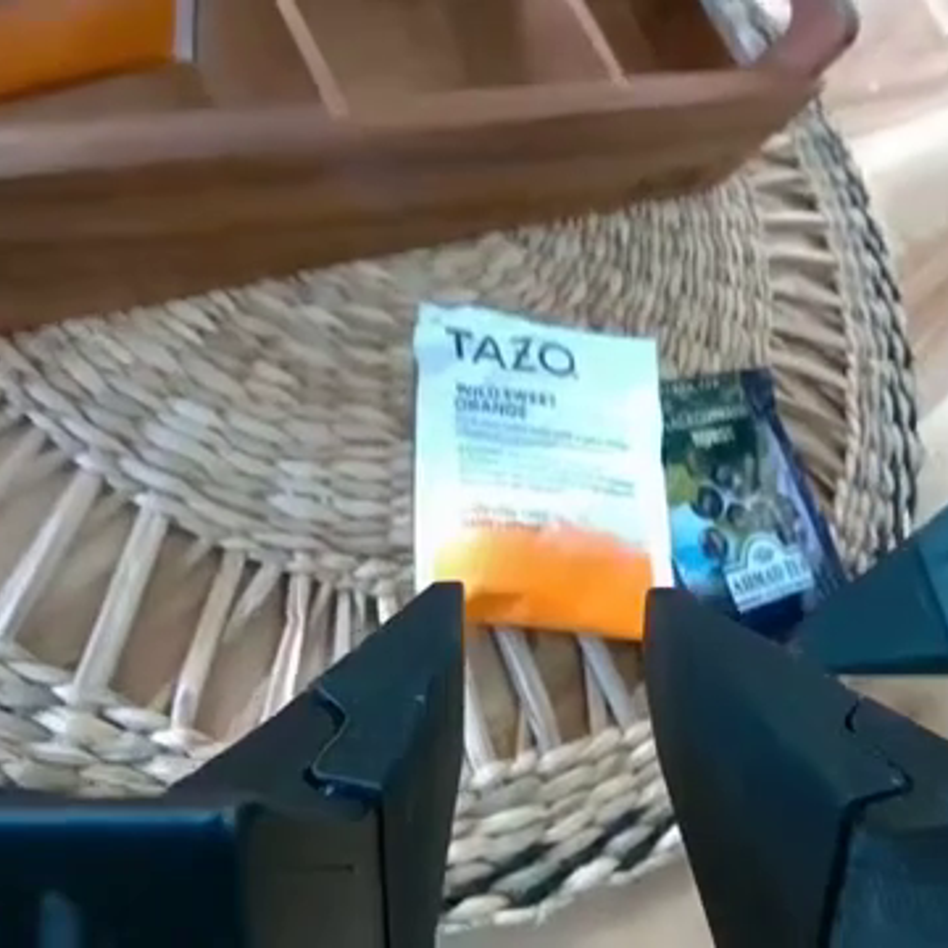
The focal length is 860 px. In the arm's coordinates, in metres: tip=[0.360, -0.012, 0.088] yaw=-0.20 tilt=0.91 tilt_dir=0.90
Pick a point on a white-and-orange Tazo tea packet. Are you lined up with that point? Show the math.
White-and-orange Tazo tea packet: pixel (541, 462)
Going straight down, the gripper lands at: (351, 717)
Gap right in the picture ≈ 0.039 m
Gap up in the picture ≈ 0.061 m
Picture right, in the arm's axes = (cos(yaw), sin(yaw)) = (cos(-0.20), sin(-0.20)) = (0.980, -0.199)
Picture up, in the arm's axes = (-sin(yaw), cos(yaw)) = (0.199, 0.980)
Move = gap right × picture right + gap up × picture up = 0.039 × (0.980, -0.199) + 0.061 × (0.199, 0.980) = (0.050, 0.052) m
New position = tip + move = (0.360, -0.012) + (0.050, 0.052) = (0.410, 0.040) m
Length of the move = √(0.050² + 0.052²) = 0.072 m
Lined up (within 0.02 m)? 0.072 ≥ 0.02, so no
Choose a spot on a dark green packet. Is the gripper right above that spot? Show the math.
Dark green packet: pixel (736, 496)
Going straight down, the gripper lands at: (351, 717)
Gap right in the picture ≈ 0.100 m
Gap up in the picture ≈ 0.064 m
Picture right, in the arm's axes = (cos(yaw), sin(yaw)) = (cos(-0.20), sin(-0.20)) = (0.980, -0.199)
Picture up, in the arm's axes = (-sin(yaw), cos(yaw)) = (0.199, 0.980)
Move = gap right × picture right + gap up × picture up = 0.100 × (0.980, -0.199) + 0.064 × (0.199, 0.980) = (0.111, 0.043) m
New position = tip + move = (0.360, -0.012) + (0.111, 0.043) = (0.471, 0.031) m
Length of the move = √(0.111² + 0.043²) = 0.119 m
Lined up (within 0.02 m)? 0.119 ≥ 0.02, so no
